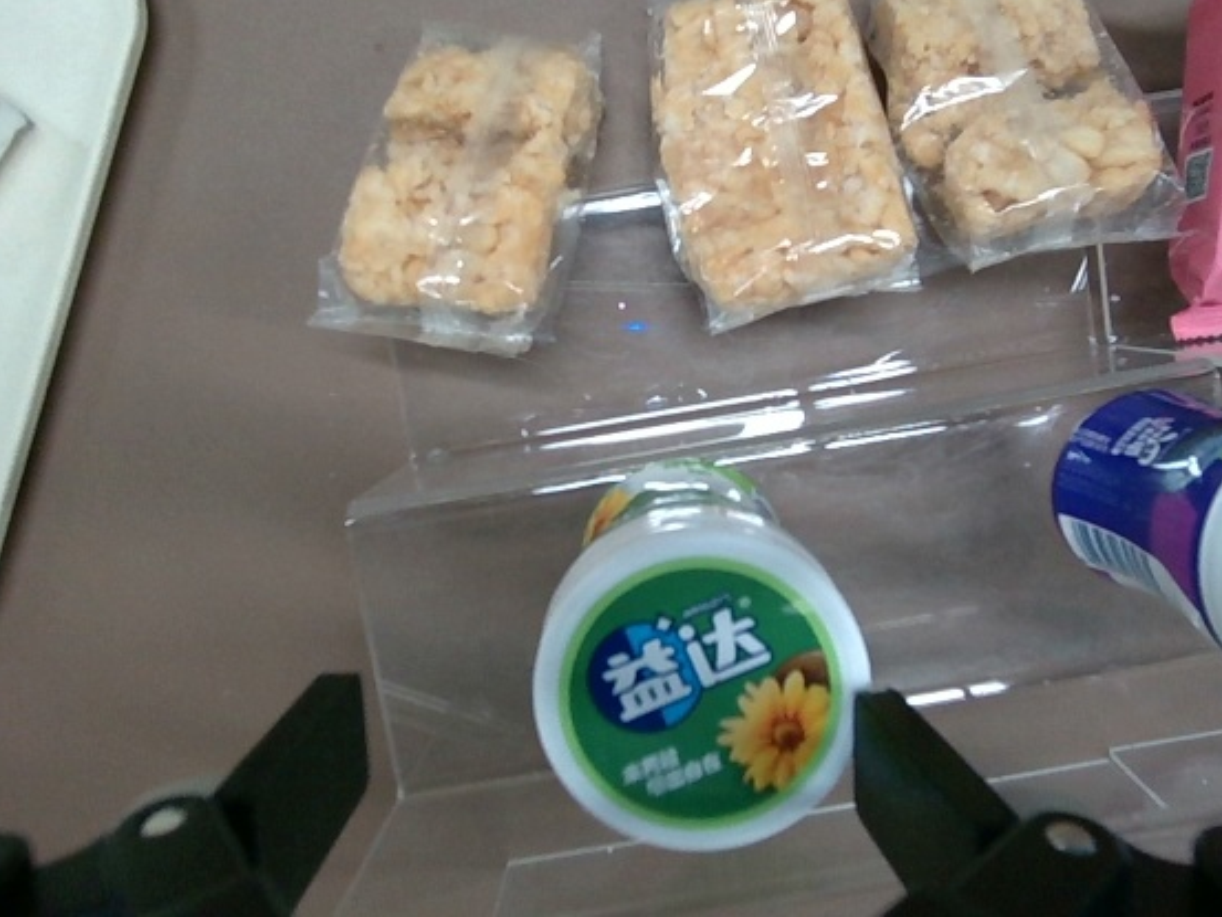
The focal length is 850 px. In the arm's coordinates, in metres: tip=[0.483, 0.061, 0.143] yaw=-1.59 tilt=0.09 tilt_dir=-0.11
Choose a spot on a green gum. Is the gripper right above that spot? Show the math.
Green gum: at (701, 679)
Going straight down, the gripper lands at: (621, 680)
Gap right in the picture: about 0.014 m
Gap up in the picture: about 0.005 m
Picture right, in the arm's axes = (cos(yaw), sin(yaw)) = (cos(-1.59), sin(-1.59)) = (-0.019, -1.000)
Picture up, in the arm's axes = (-sin(yaw), cos(yaw)) = (1.000, -0.019)
Move = gap right * picture right + gap up * picture up = 0.014 * (-0.019, -1.000) + 0.005 * (1.000, -0.019) = (0.005, -0.014) m
Target = tip + move = (0.483, 0.061) + (0.005, -0.014) = (0.488, 0.047) m
Distance to move = sqrt(0.005^2 + (-0.014)^2) = 0.015 m
Lined up (within 0.02 m)? 0.015 < 0.02, so yes
